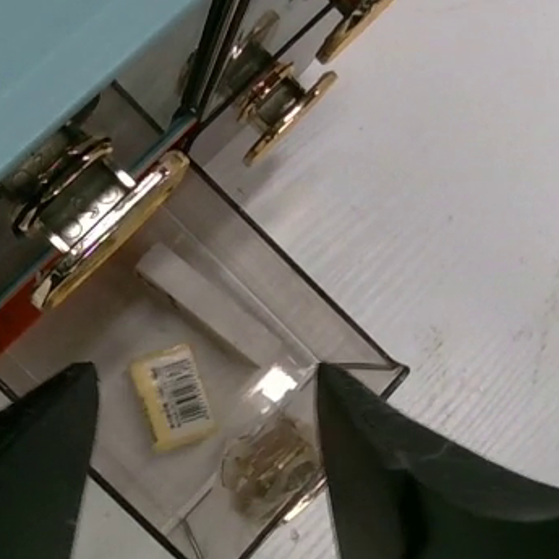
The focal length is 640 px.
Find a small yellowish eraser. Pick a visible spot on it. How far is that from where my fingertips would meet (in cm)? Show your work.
Where the fingertips would meet: at (201, 376), depth ~ 14.9 cm
Small yellowish eraser: at (166, 378), depth ~ 22.4 cm
Forward = object depth - fingertip depth = 22.4 - 14.9 = 7.5 cm
Right of the fingertips ~ -1.5 cm
Down from the fingertips ~ 0.9 cm
Total distance = sqrt(forward**2 + right**2 + down**2) = sqrt(7.5**2 + (-1.5)**2 + 0.9**2) = 7.7 cm
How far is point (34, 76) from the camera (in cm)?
8.6
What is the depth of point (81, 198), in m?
0.113
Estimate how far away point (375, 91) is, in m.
0.255
